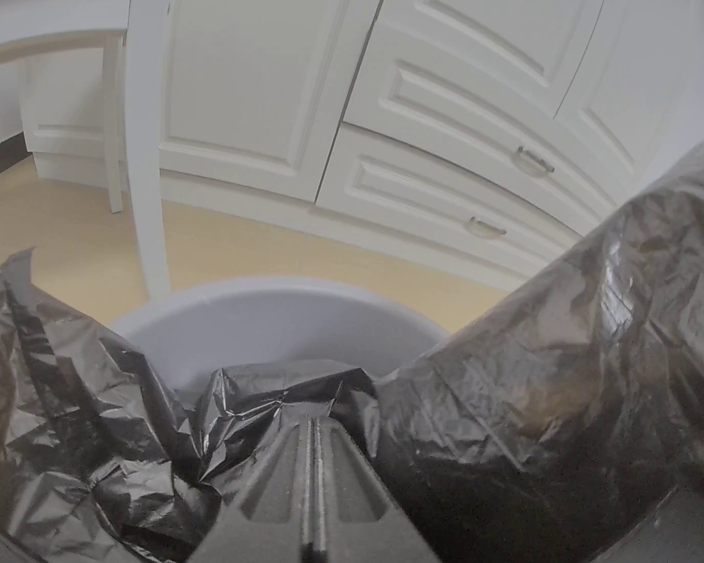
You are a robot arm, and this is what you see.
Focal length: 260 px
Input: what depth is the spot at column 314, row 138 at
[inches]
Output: Approx. 17.8 in.
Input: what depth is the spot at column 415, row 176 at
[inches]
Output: Approx. 20.3 in.
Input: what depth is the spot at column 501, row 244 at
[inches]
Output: Approx. 25.3 in.
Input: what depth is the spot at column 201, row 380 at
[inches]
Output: Approx. 4.8 in.
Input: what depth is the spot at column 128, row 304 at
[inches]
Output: Approx. 12.1 in.
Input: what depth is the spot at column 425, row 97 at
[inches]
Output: Approx. 16.0 in.
